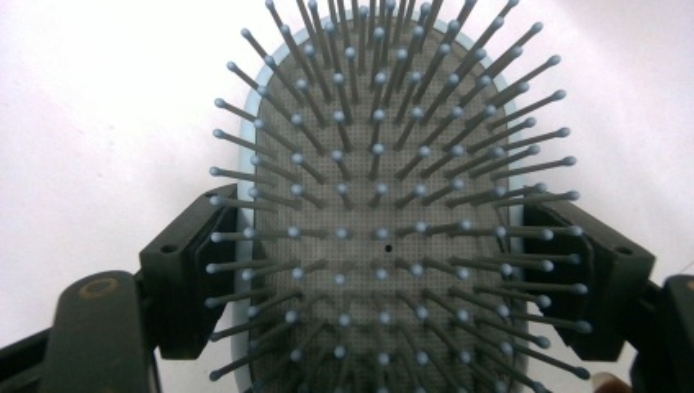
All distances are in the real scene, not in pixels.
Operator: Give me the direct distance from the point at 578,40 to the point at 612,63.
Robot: 19 millimeters
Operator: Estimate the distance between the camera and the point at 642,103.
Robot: 157 millimeters
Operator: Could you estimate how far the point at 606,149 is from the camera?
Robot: 157 millimeters
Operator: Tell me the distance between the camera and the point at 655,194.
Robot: 155 millimeters
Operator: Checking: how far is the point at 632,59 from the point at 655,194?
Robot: 62 millimeters
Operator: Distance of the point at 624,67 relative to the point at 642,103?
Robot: 18 millimeters
